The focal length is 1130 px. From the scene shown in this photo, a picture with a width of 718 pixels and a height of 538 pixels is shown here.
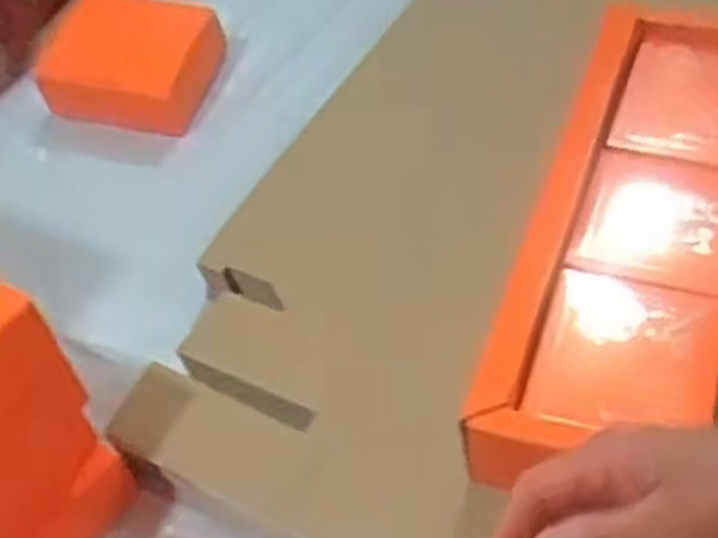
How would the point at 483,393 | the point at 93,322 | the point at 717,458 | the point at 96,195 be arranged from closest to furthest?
1. the point at 717,458
2. the point at 483,393
3. the point at 93,322
4. the point at 96,195

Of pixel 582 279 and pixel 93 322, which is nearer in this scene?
pixel 582 279

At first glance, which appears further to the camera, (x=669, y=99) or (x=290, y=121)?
(x=290, y=121)

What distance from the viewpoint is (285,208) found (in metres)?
1.038

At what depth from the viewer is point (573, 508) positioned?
438mm

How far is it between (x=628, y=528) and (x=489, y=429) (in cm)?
23.7

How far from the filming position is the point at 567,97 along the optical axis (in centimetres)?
113.5

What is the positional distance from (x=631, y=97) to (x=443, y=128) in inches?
10.68

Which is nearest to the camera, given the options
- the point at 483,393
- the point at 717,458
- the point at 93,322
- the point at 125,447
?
the point at 717,458

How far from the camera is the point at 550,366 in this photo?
2.247 ft

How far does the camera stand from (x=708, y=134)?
0.834 metres

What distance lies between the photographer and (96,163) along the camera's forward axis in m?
1.052

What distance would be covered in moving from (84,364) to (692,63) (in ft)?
1.675

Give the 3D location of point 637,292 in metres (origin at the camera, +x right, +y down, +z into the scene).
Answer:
(0.181, 0.015, 0.723)

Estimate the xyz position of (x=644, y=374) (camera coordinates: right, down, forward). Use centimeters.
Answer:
(18.0, 6.6, 69.8)

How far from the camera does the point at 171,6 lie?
3.558ft

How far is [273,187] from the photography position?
102.0cm

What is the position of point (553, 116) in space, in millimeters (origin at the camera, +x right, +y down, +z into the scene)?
(196, -153, 1136)

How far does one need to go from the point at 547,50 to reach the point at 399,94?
0.553 ft

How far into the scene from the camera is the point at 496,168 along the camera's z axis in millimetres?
1133

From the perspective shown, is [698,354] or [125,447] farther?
[125,447]

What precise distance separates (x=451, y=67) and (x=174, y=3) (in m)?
0.265

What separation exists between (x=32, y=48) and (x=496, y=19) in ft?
3.532
